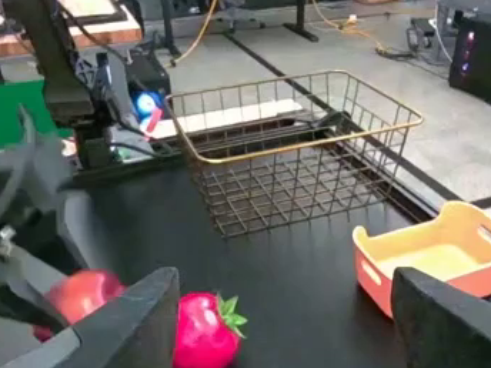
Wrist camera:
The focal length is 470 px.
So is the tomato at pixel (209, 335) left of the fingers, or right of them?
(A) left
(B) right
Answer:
A
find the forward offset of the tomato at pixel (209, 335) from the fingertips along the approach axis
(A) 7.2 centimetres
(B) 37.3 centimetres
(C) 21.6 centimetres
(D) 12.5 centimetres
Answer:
C
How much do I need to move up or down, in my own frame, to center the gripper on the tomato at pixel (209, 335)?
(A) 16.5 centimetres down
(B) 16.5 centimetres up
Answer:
A
